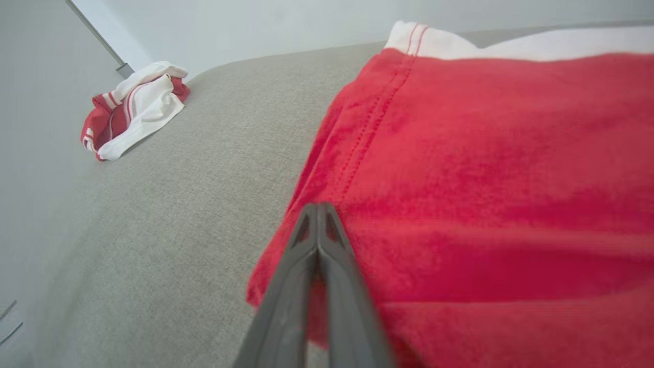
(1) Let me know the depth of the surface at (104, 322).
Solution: 17 cm.
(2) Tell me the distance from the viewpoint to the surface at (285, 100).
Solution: 24 cm.
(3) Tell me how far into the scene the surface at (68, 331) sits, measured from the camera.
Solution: 18 cm.
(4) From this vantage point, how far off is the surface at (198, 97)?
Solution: 36 cm.
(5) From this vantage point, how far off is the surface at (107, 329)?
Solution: 16 cm.
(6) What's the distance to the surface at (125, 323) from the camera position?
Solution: 16 cm.
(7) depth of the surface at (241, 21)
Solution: 57 cm.
